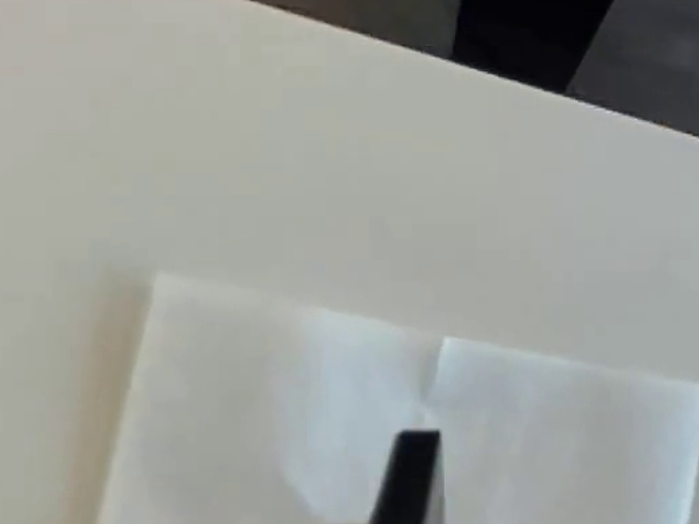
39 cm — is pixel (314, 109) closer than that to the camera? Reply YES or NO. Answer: YES
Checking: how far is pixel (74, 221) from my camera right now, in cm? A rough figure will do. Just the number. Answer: 30
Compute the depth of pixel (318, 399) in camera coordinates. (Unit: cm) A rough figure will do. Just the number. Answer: 28
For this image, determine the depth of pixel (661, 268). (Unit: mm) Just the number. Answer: 286
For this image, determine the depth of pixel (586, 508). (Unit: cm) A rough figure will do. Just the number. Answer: 28
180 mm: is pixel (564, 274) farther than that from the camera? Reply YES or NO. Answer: YES
